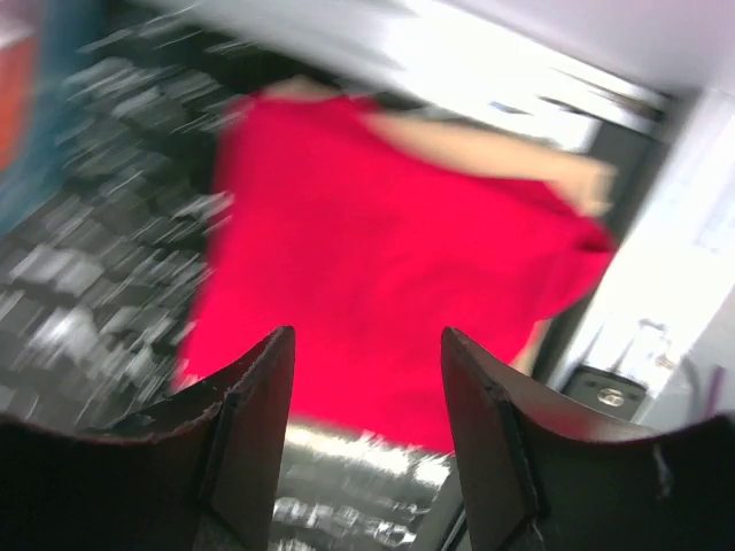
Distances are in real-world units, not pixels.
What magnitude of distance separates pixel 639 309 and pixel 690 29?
8.03 inches

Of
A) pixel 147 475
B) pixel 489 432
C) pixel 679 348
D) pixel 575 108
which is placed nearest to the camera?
pixel 147 475

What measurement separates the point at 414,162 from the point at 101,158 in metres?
0.22

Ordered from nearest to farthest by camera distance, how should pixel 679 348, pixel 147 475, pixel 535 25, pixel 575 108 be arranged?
pixel 147 475 → pixel 535 25 → pixel 575 108 → pixel 679 348

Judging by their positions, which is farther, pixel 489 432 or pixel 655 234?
pixel 655 234

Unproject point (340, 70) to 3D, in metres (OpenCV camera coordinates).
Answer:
(-0.021, -0.138, 0.294)

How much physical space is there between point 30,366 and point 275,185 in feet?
0.89

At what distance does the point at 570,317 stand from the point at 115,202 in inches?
14.31

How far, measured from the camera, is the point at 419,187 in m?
0.29

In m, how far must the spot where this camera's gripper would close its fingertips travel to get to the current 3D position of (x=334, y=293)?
0.17

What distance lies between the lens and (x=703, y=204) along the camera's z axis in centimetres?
32.8

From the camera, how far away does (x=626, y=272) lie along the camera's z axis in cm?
34.6

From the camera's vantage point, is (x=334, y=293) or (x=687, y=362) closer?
(x=334, y=293)

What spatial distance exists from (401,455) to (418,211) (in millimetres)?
229

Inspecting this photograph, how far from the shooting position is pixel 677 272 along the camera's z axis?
1.131ft

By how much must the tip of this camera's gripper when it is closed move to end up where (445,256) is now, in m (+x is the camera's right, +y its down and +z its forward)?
(0.051, -0.035, 0.154)

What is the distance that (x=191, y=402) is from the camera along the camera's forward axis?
86mm

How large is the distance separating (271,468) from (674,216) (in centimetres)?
34.4

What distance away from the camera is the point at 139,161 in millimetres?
314

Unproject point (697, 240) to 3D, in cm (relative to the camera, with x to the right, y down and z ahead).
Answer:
(24.6, -3.0, 33.6)

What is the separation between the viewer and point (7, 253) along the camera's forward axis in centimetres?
33.6

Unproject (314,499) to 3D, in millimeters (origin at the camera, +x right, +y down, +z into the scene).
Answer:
(-54, 206, 419)

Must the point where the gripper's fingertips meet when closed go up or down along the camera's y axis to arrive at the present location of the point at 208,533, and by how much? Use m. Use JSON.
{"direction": "down", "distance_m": 0.022}

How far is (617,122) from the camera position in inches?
12.39

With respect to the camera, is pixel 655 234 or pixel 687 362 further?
pixel 687 362

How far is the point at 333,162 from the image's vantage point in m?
0.28

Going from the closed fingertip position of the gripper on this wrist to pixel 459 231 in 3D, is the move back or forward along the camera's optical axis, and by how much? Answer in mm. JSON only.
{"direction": "forward", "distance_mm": 149}
